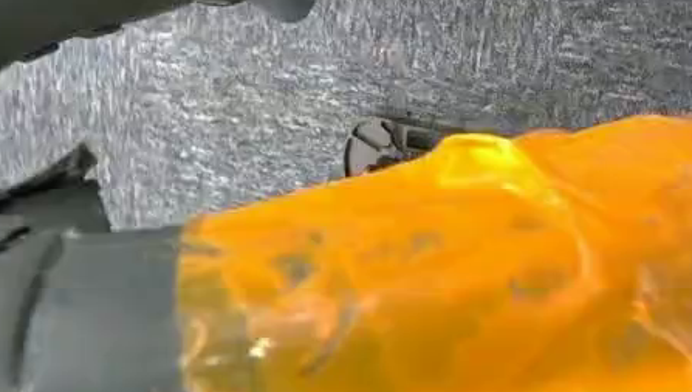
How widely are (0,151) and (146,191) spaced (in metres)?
0.25

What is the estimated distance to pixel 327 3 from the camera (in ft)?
2.26

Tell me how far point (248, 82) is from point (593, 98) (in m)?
0.38

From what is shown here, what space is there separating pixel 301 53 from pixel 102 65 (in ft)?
0.93

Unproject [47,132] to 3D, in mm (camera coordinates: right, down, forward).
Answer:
(-398, -86, 910)

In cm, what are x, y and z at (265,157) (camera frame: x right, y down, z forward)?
(-9.2, -4.6, 77.4)

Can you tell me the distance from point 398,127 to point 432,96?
47mm

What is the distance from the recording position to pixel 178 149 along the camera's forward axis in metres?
0.82

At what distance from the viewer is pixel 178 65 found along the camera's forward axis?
791 millimetres

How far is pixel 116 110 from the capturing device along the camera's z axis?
2.784 ft

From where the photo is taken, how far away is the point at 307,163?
753 millimetres

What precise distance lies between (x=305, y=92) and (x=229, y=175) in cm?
14.9

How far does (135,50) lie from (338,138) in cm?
28.5

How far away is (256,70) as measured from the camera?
748mm

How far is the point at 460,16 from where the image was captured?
631 millimetres

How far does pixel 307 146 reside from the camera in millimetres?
747

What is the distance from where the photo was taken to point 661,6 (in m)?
0.55

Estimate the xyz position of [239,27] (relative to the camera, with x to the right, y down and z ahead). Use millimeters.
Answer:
(-119, -190, 742)
